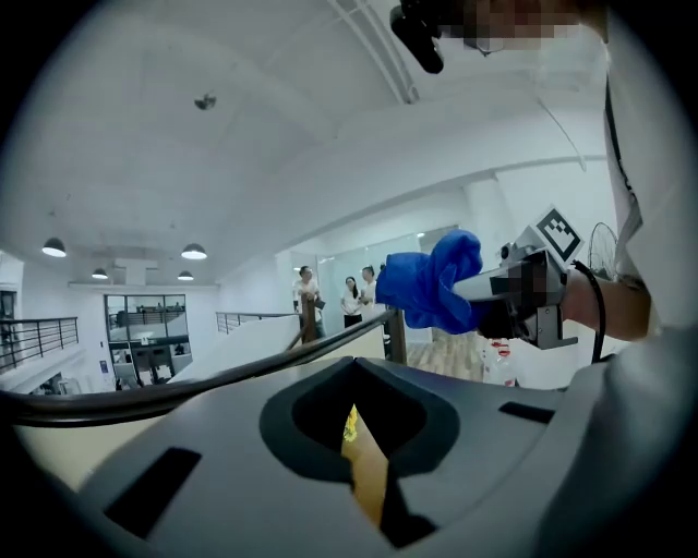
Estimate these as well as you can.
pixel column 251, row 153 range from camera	210.0 centimeters
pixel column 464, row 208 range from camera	278.2 centimeters
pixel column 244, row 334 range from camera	182.7 centimeters
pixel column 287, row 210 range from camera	260.4 centimeters
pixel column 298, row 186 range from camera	246.2 centimeters
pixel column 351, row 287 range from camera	301.4 centimeters
